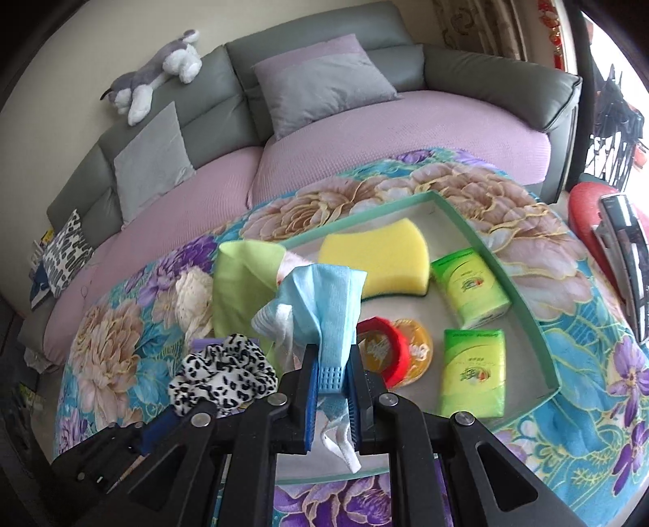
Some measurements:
1. Camera-to-green-rimmed tray near x=515, y=292 range? Measure in centimeters. Digits only.
15.1
2. Is the gap between the camera and the yellow sponge near x=377, y=259 smaller than 45 centimeters? Reply YES or NO.
YES
3. closer to camera: the red-rimmed round tin near x=379, y=348 or the scrunchie near x=223, y=372?
scrunchie
